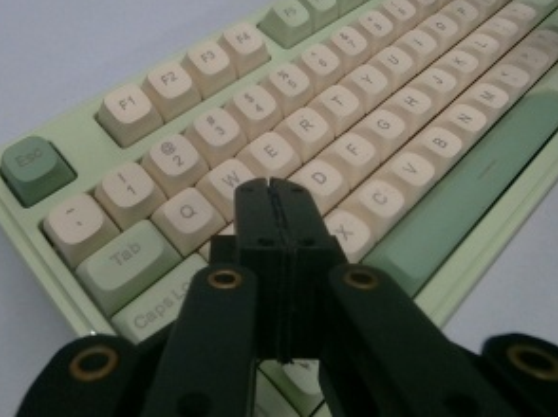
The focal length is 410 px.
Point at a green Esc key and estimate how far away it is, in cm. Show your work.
Position in the image: (35, 169)
Edges: (18, 143), (50, 194)
Span in the image = √((50 − 18)² + (194 − 143)²) = 60 px
Actual span ≈ 1.9 cm
Distance from the camera = focal length × actual span / span in the image = 410 × 1.9 / 60 = 13.0 cm
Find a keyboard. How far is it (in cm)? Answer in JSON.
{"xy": [412, 90], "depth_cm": 16.8}
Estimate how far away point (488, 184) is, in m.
0.14
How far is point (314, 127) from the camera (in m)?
0.15
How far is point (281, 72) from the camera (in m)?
0.16
